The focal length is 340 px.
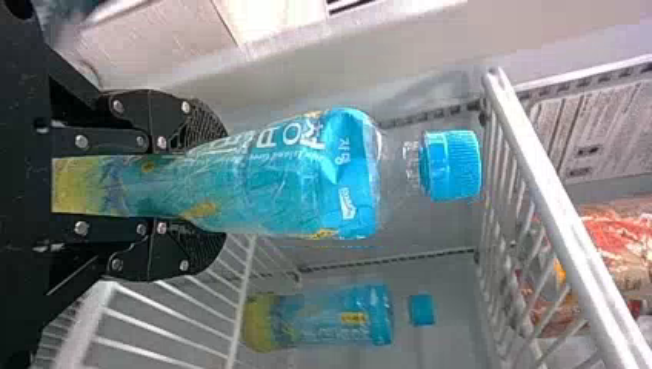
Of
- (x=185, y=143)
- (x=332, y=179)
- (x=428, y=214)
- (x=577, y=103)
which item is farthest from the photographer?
(x=428, y=214)

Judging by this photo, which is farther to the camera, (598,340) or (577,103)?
(577,103)

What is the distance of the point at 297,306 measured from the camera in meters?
0.353

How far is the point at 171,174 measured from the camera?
137mm

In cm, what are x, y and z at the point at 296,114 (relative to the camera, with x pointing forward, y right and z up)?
(30.1, -3.2, 6.2)

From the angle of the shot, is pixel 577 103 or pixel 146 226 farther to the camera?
pixel 577 103

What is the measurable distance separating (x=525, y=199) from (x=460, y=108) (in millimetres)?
100

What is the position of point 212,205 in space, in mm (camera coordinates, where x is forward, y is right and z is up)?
(129, -46, -9)

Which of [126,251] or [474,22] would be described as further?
[474,22]

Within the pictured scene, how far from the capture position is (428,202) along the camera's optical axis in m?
0.402

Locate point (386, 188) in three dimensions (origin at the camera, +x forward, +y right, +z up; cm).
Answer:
(11.9, 2.0, -0.2)

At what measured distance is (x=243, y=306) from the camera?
372mm

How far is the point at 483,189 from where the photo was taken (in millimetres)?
355

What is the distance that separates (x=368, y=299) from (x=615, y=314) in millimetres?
226

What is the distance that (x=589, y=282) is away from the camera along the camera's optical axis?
0.459 feet

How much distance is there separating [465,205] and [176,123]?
35.1cm

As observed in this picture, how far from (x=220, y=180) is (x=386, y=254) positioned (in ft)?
1.359

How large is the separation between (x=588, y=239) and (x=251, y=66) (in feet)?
0.811

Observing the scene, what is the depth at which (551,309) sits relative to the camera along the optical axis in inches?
7.92

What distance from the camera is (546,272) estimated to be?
19.6cm

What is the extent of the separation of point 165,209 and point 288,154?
0.063 m

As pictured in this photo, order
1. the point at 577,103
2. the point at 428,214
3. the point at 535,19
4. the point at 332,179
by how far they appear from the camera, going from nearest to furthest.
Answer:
the point at 332,179, the point at 535,19, the point at 577,103, the point at 428,214

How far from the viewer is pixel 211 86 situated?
0.283 meters
